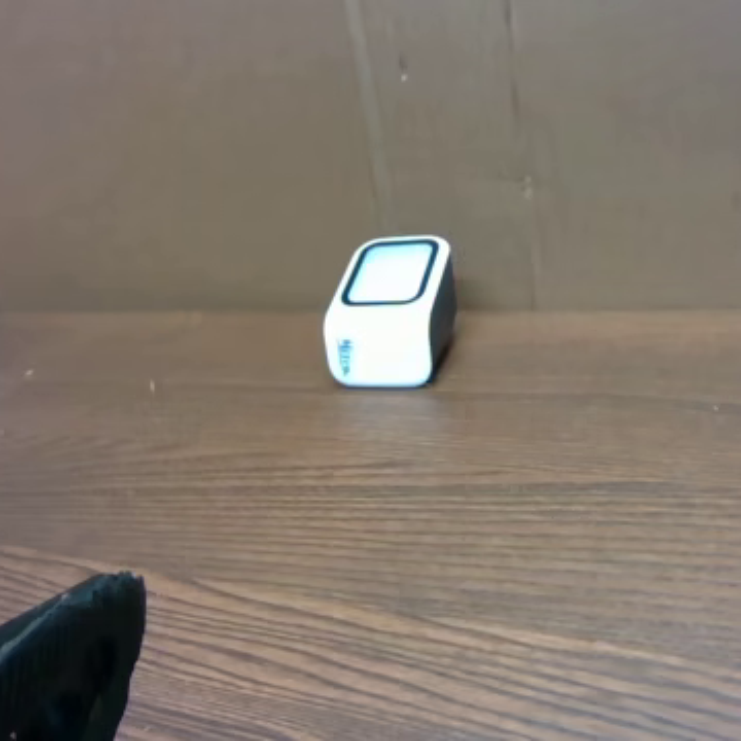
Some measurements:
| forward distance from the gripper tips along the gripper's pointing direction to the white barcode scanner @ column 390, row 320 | 0.42 metres |
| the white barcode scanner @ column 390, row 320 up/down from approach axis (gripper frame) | down: 0.11 metres |
